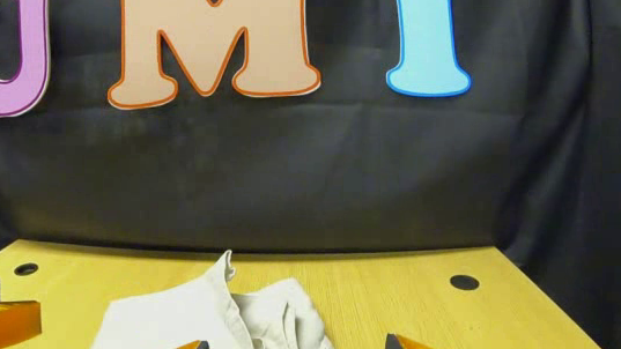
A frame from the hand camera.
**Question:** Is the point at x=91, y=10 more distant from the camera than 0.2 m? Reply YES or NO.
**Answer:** YES

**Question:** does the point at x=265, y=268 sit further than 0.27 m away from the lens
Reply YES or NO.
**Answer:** YES

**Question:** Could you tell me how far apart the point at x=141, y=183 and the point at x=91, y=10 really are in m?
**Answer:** 0.386 m

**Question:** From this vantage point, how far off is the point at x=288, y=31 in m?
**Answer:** 0.597 m from the camera.

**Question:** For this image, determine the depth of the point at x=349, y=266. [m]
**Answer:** Depth: 0.681 m.

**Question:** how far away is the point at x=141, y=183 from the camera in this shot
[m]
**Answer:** It's 0.646 m away.

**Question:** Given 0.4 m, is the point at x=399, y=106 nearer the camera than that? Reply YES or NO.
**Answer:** NO

